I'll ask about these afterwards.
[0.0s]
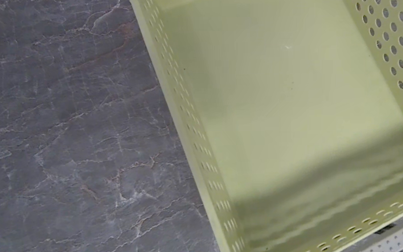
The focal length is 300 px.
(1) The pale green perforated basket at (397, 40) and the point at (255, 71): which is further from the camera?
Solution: The point at (255, 71)
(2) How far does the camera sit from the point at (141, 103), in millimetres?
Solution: 326 mm
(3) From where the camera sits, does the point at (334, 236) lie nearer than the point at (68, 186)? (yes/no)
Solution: Yes
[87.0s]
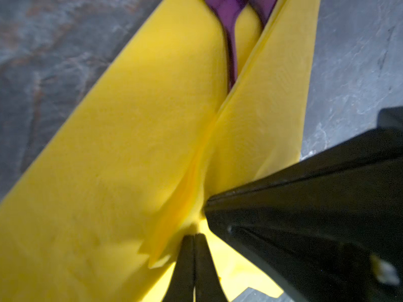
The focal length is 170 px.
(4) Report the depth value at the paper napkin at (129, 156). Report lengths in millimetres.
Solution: 67 mm
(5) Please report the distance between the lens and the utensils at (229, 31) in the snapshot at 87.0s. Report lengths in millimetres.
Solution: 72 mm
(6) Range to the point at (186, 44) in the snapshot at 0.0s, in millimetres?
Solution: 327 mm
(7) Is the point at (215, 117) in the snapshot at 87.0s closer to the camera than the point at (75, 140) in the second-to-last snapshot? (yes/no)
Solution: Yes
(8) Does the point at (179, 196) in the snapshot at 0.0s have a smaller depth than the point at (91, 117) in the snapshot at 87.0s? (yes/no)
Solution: No
